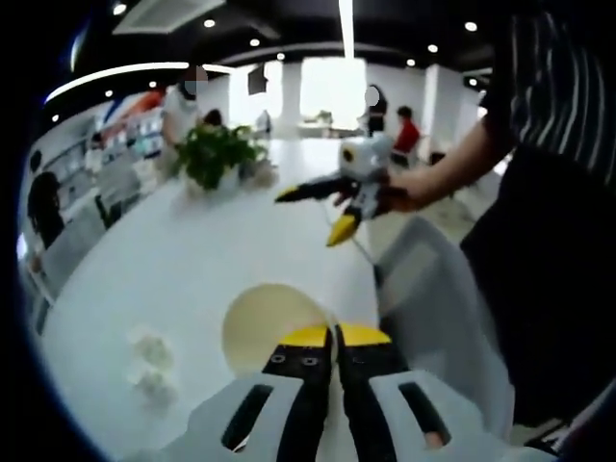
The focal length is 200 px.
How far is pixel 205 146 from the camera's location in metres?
0.585

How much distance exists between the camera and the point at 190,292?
1.232 ft

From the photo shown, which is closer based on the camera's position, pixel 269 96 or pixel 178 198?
pixel 178 198

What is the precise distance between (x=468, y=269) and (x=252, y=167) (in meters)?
0.835

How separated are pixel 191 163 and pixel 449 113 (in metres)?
5.076

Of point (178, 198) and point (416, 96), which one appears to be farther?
point (416, 96)

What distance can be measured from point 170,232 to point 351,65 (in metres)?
5.455

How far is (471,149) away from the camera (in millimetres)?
274

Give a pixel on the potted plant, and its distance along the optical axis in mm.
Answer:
(218, 154), 621 mm

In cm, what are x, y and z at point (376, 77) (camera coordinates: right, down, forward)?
(118.3, -400.4, 390.5)

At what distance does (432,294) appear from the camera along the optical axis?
0.319 metres

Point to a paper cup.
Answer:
(268,322)

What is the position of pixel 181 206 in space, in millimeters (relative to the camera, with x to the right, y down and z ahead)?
(-635, -131, 704)

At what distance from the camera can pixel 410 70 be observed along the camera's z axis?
3.662m

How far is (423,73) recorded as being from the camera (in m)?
3.644

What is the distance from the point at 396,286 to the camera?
416 millimetres

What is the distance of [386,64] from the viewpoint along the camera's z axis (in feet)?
12.027

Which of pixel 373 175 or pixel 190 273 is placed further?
pixel 190 273

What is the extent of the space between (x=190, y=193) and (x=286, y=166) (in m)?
0.538

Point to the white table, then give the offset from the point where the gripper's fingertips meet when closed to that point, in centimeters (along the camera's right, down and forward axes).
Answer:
(192,265), offset (-35.3, 2.3, 32.0)
